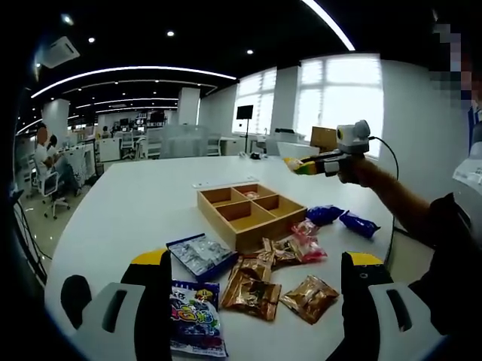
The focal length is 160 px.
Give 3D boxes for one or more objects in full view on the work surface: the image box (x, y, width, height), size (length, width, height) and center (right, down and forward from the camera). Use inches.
1. brown snack packet: [221, 268, 60, 53]; [2.8, 2.2, 0.7]; [0.5, 6.2, 6.8] in

